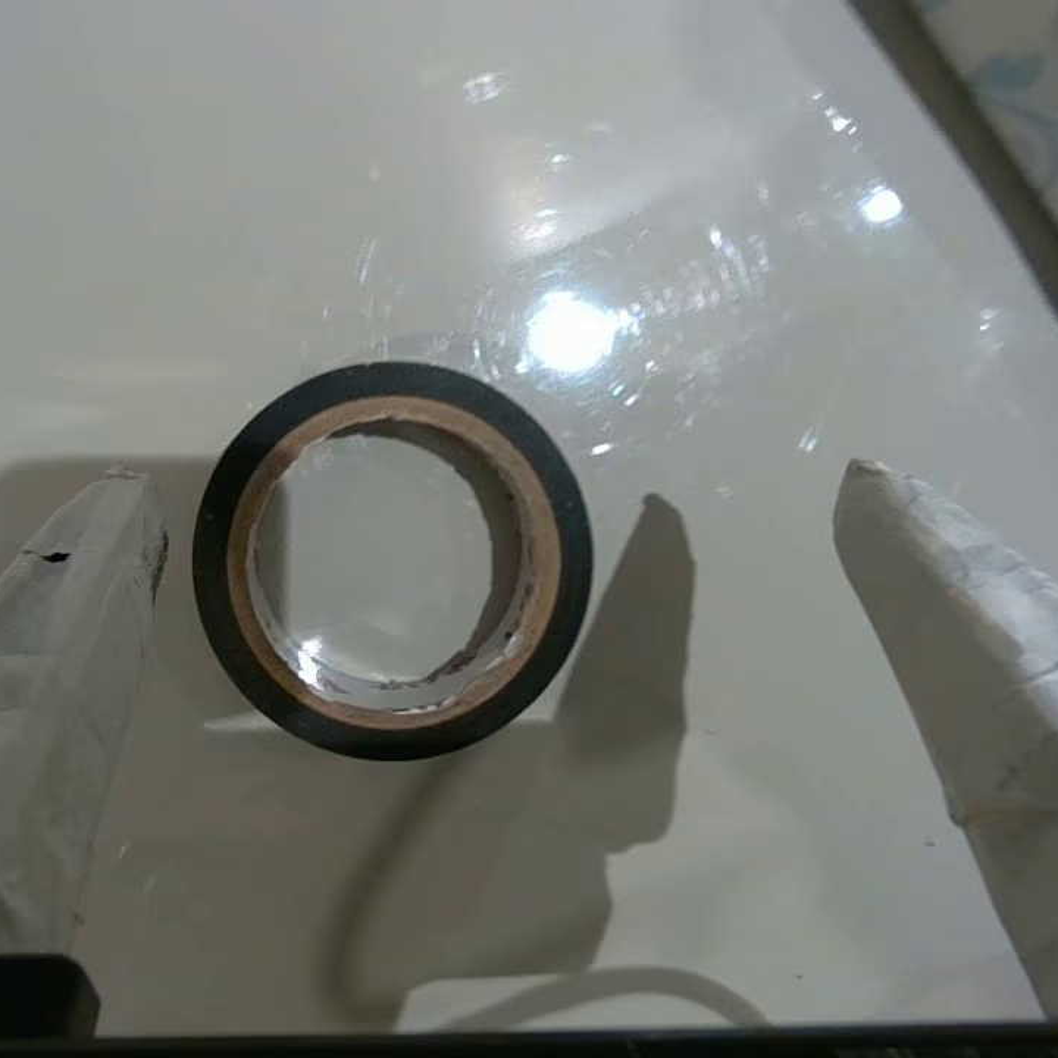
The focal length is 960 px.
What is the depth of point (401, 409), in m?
0.166
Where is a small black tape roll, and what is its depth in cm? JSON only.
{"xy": [353, 732], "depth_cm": 16.8}
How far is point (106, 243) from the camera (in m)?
0.176
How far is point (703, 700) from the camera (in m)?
0.190
